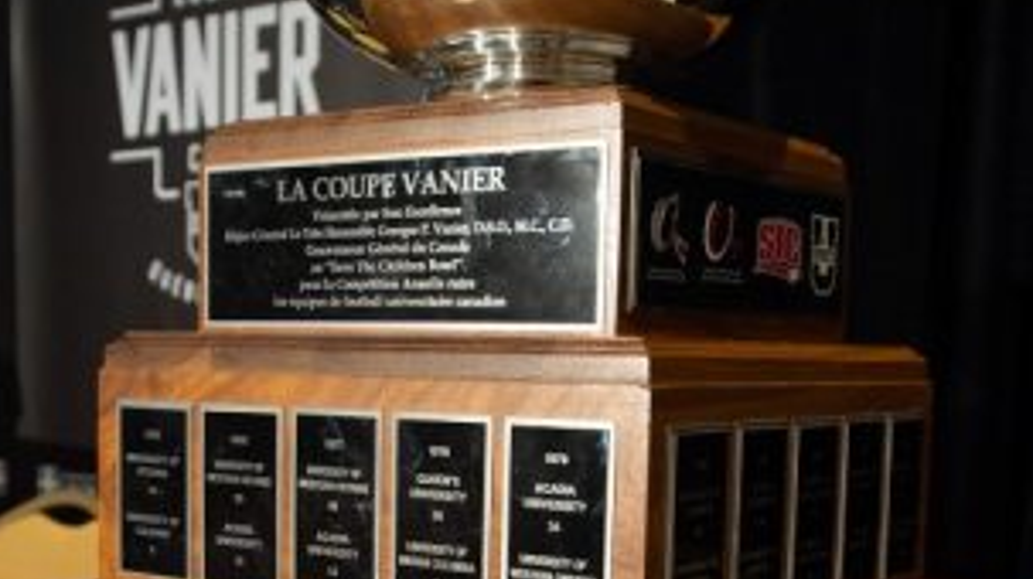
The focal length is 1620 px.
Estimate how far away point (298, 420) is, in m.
0.935
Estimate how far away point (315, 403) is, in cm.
92.7
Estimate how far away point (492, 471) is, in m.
0.863
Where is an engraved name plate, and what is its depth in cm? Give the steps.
Pixel: (410, 240)
Endpoints: (206, 246), (594, 233)
Size in pixels = √((594 − 206)² + (246 − 233)²) = 388 px
Real size ≈ 22.1 cm
Depth = focal length × real size ÷ size in pixels = 1620 × 22.1 ÷ 388 = 92.3 cm
